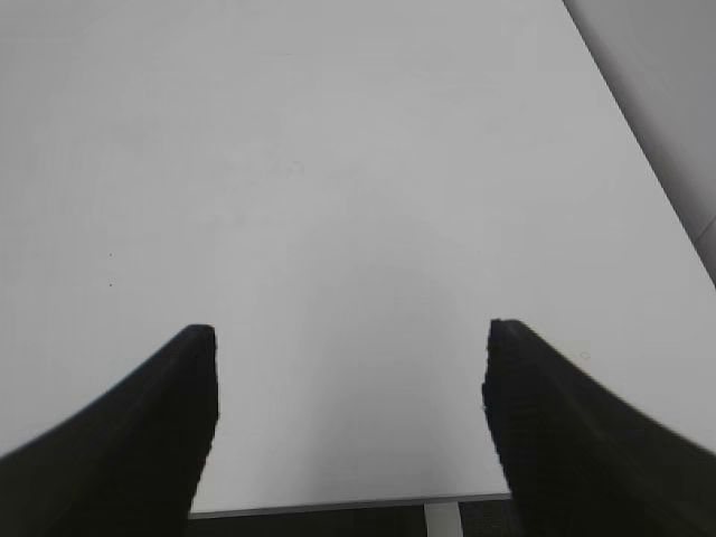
What's farther from the viewpoint: the spot at <346, 379> or the spot at <291, 25>?
the spot at <291, 25>
Estimate the real-world distance between the spot at <291, 25> and the spot at <251, 102>. Roughly is fine.
about 13 cm
Along the viewing direction, how far away is the spot at <11, 81>? Roughly is fine.
about 53 cm
Need depth of the spot at <251, 102> from the camera. Roughly is fine.
about 53 cm
